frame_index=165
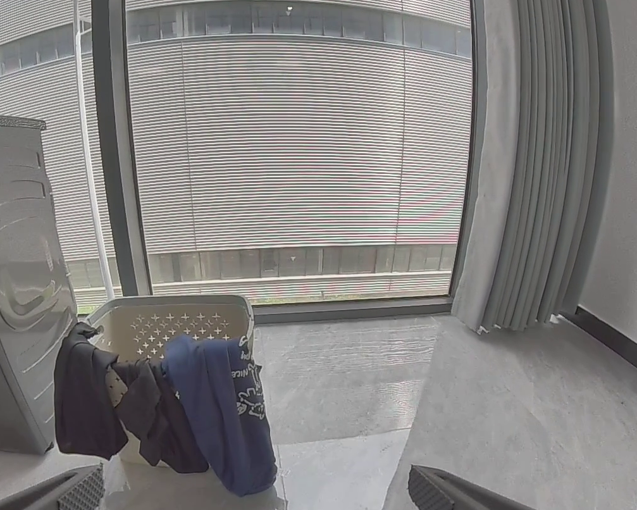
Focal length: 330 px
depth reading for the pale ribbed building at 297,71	4.0 ft
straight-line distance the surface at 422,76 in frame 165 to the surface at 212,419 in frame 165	4.8 ft
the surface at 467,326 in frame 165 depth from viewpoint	4.8 ft
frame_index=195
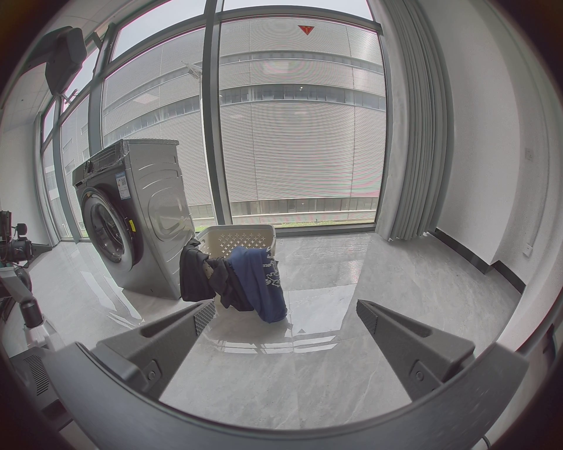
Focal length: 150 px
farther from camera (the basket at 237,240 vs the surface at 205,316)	The basket at 237,240
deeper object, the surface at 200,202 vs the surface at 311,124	The surface at 200,202
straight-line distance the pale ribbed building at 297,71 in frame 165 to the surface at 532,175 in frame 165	3.2 ft
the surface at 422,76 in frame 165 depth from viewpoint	4.4 ft
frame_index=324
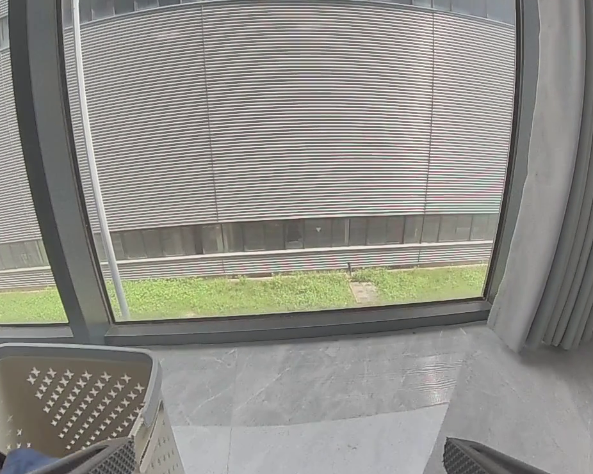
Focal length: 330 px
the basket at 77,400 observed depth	1.7 ft
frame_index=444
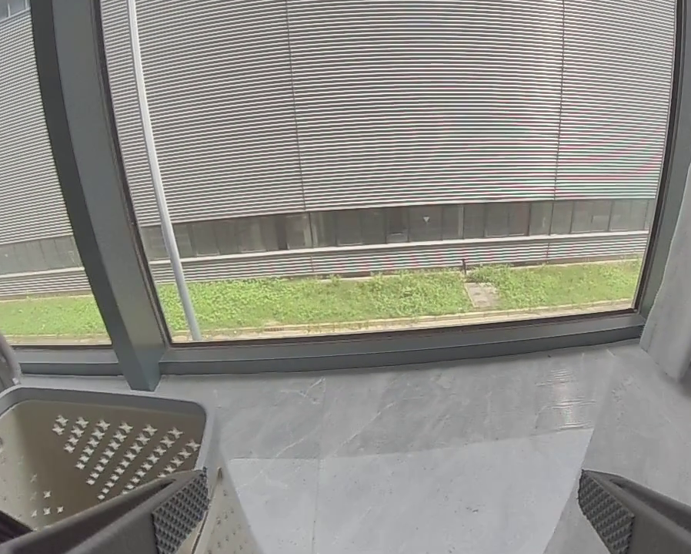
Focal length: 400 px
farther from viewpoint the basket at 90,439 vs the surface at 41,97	The surface at 41,97
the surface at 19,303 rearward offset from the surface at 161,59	0.9 ft
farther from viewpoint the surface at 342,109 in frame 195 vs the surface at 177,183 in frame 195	The surface at 342,109 in frame 195
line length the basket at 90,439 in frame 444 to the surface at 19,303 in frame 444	2.9 ft
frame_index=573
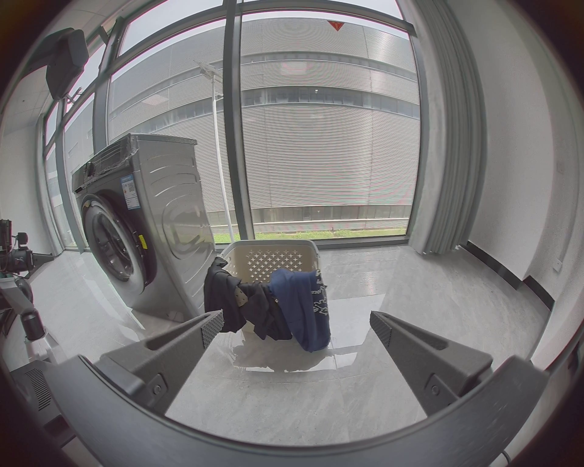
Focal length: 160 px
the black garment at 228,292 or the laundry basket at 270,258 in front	The black garment
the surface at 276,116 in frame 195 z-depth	3.4 ft
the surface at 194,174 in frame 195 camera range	3.8 ft
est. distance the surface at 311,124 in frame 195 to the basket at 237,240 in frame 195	3.4 ft
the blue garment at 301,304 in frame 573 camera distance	1.5 ft
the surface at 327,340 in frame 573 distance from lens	1.7 ft
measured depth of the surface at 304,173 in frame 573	3.7 ft
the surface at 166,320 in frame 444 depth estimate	3.6 ft
